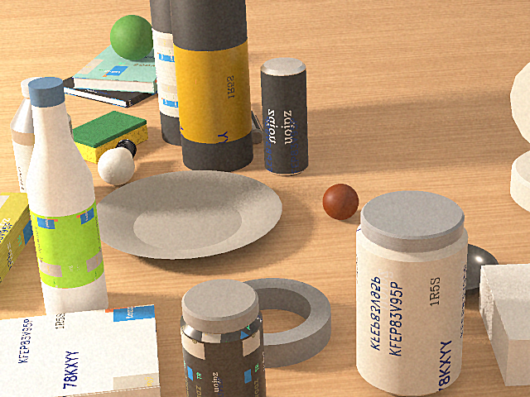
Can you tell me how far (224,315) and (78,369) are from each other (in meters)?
0.180

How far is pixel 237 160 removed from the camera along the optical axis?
1.284 meters

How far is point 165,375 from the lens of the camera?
921mm

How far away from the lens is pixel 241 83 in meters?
1.249

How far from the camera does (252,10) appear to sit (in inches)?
74.04

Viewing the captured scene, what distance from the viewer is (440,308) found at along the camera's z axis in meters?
0.839

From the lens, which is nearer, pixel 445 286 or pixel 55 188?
pixel 445 286

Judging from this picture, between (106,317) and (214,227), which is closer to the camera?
(106,317)

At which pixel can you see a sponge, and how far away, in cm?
(108, 134), 133.2 cm

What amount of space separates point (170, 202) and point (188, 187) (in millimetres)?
32

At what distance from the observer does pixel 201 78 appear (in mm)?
1229

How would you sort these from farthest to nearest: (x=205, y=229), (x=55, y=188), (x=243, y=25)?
1. (x=243, y=25)
2. (x=205, y=229)
3. (x=55, y=188)

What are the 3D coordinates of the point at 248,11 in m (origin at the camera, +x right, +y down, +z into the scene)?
(-0.029, -0.330, 1.873)

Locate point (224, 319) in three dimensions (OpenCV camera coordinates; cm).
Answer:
(-3.0, 9.1, 79.2)

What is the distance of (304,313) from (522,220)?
0.985 ft

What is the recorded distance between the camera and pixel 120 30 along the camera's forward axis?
1.543m

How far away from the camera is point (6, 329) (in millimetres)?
964

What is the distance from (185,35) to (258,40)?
0.529m
